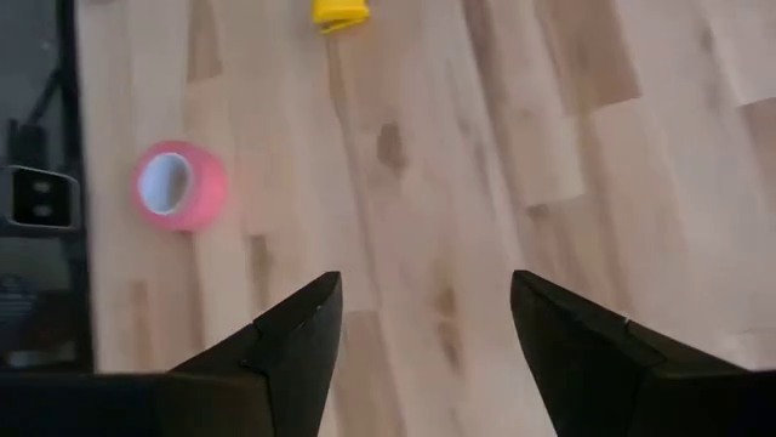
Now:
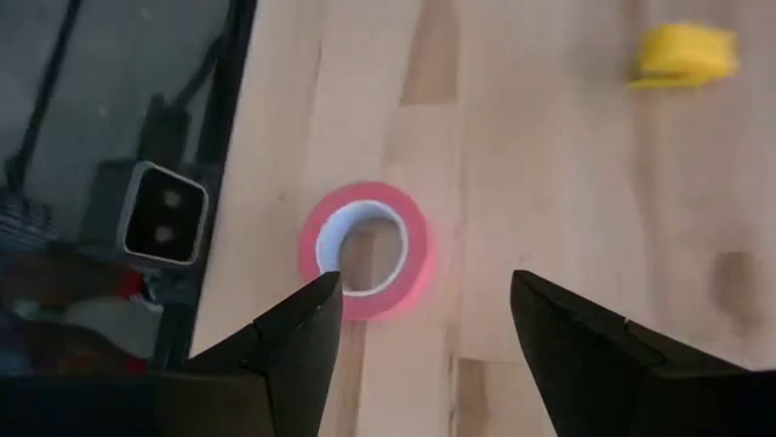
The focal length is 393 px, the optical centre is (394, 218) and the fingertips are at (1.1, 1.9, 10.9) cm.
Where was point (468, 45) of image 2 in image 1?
[223, 29]
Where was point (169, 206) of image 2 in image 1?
[41, 192]
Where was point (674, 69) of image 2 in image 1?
[335, 17]
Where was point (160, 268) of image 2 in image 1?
[52, 235]
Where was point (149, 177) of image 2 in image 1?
[20, 175]
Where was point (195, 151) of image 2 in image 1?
[59, 152]
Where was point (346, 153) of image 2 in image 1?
[161, 125]
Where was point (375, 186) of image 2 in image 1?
[174, 143]
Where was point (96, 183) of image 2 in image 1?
out of view
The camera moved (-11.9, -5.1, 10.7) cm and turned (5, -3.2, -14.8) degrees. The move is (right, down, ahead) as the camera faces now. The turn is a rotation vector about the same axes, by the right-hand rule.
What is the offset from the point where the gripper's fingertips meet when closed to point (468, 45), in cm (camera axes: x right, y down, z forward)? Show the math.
In image 1: (223, 29)
Lens distortion: small
With the camera's turn undone = (223, 29) rotated by (-5, 3.2, 14.8) degrees = (301, 40)
Disparity in x = 301 - 468 = -167 px
Pixels from centre = 301 - 394 = -93 px
Depth = (focal length × move right - pixels from centre × move ahead) / disparity = (393 × (-11.9) - (-93) × 10.7) / (-167) = (-4676.7 - (-995.1)) / (-167) = -3681.6 / (-167) = 22.0 cm
Right of the camera = (x - centre x) × depth / focal length = (468 - 394) × 22.0 / 393 = 4.1 cm
Down from the camera = (y - centre y) × depth / focal length = (45 - 218) × 22.0 / 393 = -9.7 cm
From the fingertips = (right, down, depth) - fingertips = (4.1, -9.7, 22.0) - (1.1, 1.9, 10.9) = (3.0, -11.6, 11.1) cm
Would closing now pinch that exact spot? no
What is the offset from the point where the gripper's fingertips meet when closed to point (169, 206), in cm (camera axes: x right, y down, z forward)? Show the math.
In image 1: (41, 192)
Lens distortion: small
With the camera's turn undone = (41, 192) rotated by (-5, 3.2, 14.8) degrees = (95, 145)
Disparity in x = 95 - 169 = -74 px
Pixels from centre = 95 - 394 = -299 px
Depth = (focal length × move right - pixels from centre × move ahead) / disparity = (393 × (-11.9) - (-299) × 10.7) / (-74) = (-4676.7 - (-3199.3)) / (-74) = -1477.4 / (-74) = 20.0 cm
Right of the camera = (x - centre x) × depth / focal length = (169 - 394) × 20.0 / 393 = -11.5 cm
Down from the camera = (y - centre y) × depth / focal length = (206 - 218) × 20.0 / 393 = -0.6 cm
From the fingertips = (right, down, depth) - fingertips = (-11.5, -0.6, 20.0) - (1.1, 1.9, 10.9) = (-12.6, -2.5, 9.1) cm
Would closing now pinch that exact spot? no
